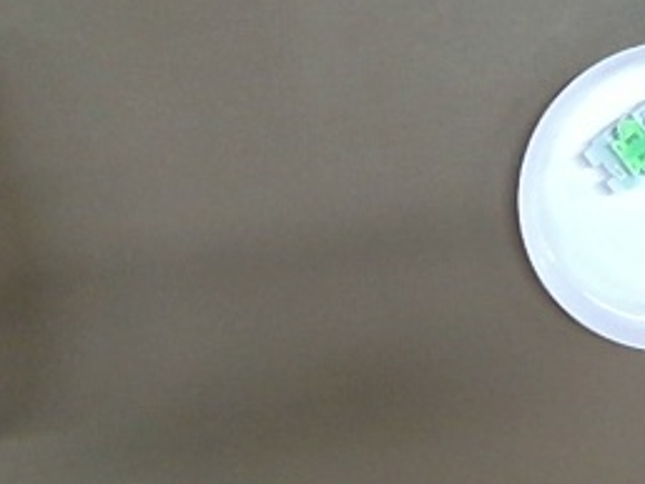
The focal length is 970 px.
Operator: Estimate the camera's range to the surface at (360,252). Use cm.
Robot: about 60.2 centimeters
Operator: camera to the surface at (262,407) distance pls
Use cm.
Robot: about 62.9 centimeters
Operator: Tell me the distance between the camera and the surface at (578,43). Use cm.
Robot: about 55.8 centimeters
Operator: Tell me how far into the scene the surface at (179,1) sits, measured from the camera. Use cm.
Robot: about 59.9 centimeters
